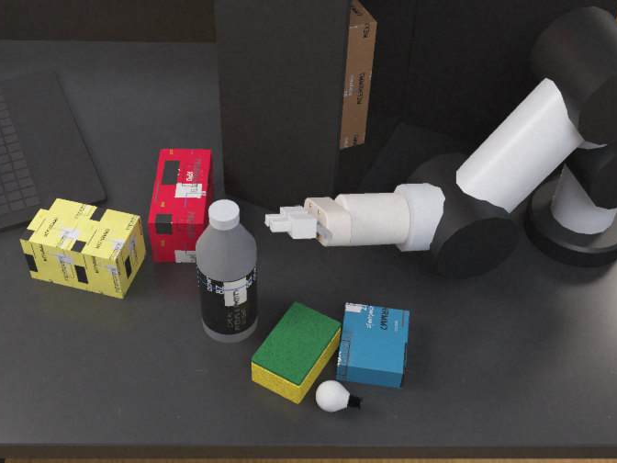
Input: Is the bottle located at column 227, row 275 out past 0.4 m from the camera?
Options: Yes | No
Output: Yes
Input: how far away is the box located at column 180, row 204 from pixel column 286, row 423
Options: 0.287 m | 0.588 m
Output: 0.287 m
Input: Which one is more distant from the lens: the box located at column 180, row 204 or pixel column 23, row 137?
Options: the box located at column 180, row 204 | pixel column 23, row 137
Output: pixel column 23, row 137
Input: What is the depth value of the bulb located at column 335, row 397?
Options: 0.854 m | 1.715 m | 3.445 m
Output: 0.854 m
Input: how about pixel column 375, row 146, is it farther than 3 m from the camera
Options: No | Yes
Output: No
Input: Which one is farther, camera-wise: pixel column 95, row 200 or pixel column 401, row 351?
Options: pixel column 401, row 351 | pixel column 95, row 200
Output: pixel column 95, row 200
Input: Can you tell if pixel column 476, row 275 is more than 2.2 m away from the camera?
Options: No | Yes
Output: No
